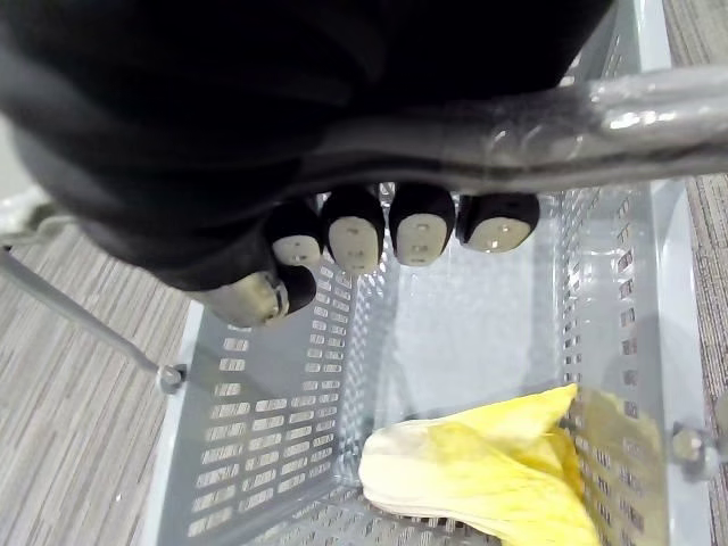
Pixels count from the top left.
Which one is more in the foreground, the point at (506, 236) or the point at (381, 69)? The point at (381, 69).
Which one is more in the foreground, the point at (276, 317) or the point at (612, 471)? The point at (276, 317).
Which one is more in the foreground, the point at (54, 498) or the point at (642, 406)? The point at (642, 406).
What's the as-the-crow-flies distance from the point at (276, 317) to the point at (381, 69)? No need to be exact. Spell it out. Sixty-eight millimetres.
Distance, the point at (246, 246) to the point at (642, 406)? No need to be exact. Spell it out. One hundred thirty-five millimetres.
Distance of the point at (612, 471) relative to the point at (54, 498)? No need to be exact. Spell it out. One thousand one hundred twenty-seven millimetres.
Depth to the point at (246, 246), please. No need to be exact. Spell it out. Seventy-one millimetres.
